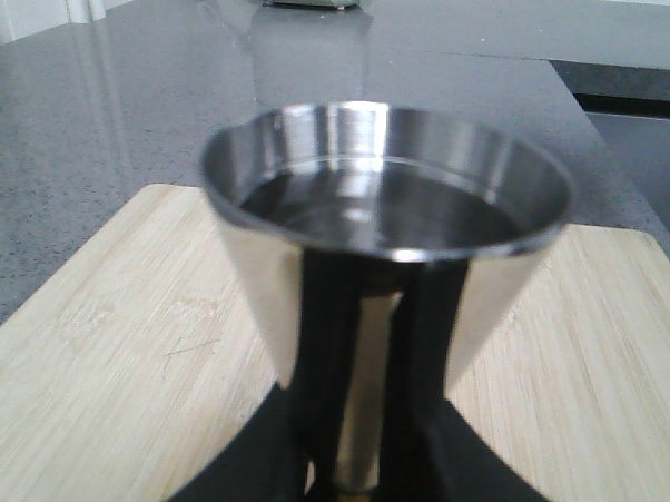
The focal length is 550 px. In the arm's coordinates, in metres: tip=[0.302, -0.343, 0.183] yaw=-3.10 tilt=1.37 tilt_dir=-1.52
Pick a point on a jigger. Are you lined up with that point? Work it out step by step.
Jigger: pixel (384, 228)
Going straight down, the gripper lands at: (354, 400)
Error right in the image ≈ 0.004 m
Error up in the image ≈ -0.002 m
Image right, in the arm's axes = (cos(yaw), sin(yaw)) = (cos(-3.10), sin(-3.10)) = (-0.999, -0.042)
Image up, in the arm's axes = (-sin(yaw), cos(yaw)) = (0.042, -0.999)
Move = error right × image right + error up × image up = 0.004 × (-0.999, -0.042) + (-0.002) × (0.042, -0.999) = (-0.004, 0.002) m
Target = tip + move = (0.302, -0.343) + (-0.004, 0.002) = (0.298, -0.341) m
Length of the move = √((-0.004)² + 0.002²) = 0.004 m
Lined up (within 0.02 m)? 0.004 < 0.02, so yes
